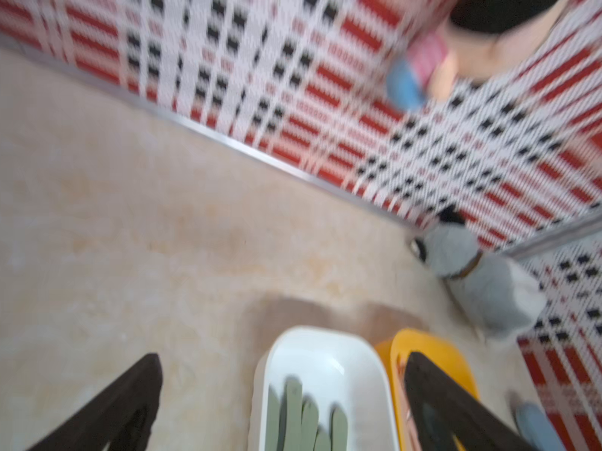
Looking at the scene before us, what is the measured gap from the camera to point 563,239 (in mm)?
666

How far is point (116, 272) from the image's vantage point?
27.0cm

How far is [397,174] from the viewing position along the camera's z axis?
58.5cm

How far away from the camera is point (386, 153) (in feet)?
1.784

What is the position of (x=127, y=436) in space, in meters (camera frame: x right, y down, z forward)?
(-0.055, 0.062, 0.076)

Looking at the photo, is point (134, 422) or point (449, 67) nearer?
point (134, 422)

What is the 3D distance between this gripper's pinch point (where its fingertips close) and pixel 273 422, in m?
0.246

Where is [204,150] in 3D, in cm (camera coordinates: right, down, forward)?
(-16.5, -11.9, 41.4)

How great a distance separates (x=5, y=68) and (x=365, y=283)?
24.08 inches

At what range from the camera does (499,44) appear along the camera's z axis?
281 mm

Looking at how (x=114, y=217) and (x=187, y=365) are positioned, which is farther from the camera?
(x=114, y=217)

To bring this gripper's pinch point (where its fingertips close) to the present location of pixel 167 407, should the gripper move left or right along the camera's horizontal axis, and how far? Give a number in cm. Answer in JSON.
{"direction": "left", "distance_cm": 12.5}

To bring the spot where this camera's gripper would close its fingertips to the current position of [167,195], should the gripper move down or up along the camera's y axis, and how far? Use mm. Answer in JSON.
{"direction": "up", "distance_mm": 89}

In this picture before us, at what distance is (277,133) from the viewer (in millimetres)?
504

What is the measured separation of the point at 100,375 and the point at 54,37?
470 mm

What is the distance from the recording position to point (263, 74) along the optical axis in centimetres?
41.9

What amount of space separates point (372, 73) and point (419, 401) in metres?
0.444

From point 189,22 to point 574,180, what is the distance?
0.788 metres

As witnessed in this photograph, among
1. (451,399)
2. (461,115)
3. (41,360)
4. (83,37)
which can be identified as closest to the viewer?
(451,399)

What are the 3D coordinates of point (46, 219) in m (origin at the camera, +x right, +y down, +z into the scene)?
(-0.281, -0.006, 0.256)

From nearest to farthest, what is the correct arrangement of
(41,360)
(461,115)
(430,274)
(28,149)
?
(41,360)
(28,149)
(461,115)
(430,274)

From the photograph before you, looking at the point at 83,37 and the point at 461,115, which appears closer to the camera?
the point at 83,37

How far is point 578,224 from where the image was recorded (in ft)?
2.139

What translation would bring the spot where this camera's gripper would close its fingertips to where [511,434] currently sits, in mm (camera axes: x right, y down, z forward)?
(57, -4, -31)

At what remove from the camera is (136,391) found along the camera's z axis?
0.076 meters

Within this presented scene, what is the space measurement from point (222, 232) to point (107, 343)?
0.581 feet

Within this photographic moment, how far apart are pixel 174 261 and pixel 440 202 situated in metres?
0.609
